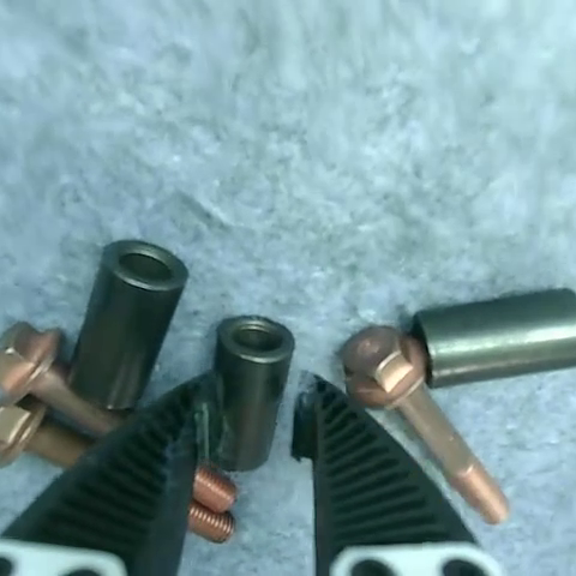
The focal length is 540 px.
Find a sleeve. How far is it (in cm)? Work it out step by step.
Position in the image: (256, 353)
Opposite edges: (242, 470), (257, 315)
Size in the image = √((257 − 242)² + (470 − 315)²) = 156 px
Actual size ≈ 3.5 cm
Distance = focal length × actual size ÷ size in the image = 540 × 3.5 ÷ 156 = 12.1 cm
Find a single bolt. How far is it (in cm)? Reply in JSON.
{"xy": [430, 425], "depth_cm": 13.2}
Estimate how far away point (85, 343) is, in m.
0.12
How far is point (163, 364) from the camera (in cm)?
13.5
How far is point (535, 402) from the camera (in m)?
0.14
